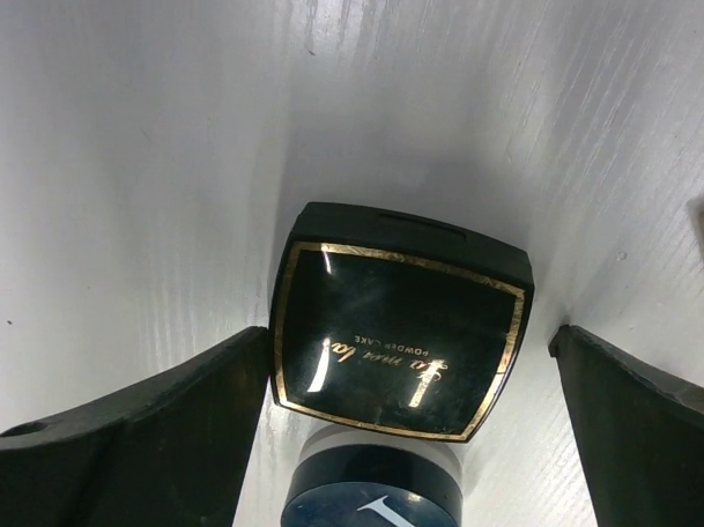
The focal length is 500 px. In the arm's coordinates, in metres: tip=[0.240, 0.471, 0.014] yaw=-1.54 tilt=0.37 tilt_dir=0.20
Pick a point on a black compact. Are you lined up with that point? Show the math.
Black compact: pixel (404, 289)
Going straight down, the gripper lands at: (411, 335)
Error right in the image ≈ -0.001 m
Error up in the image ≈ 0.025 m
Image right, in the arm's axes = (cos(yaw), sin(yaw)) = (cos(-1.54), sin(-1.54)) = (0.031, -1.000)
Image up, in the arm's axes = (-sin(yaw), cos(yaw)) = (1.000, 0.031)
Move = error right × image right + error up × image up = -0.001 × (0.031, -1.000) + 0.025 × (1.000, 0.031) = (0.025, 0.002) m
New position = tip + move = (0.240, 0.471) + (0.025, 0.002) = (0.265, 0.473) m
Distance to move = √(0.025² + 0.002²) = 0.025 m
Lined up (within 0.02 m)? 0.025 ≥ 0.02, so no
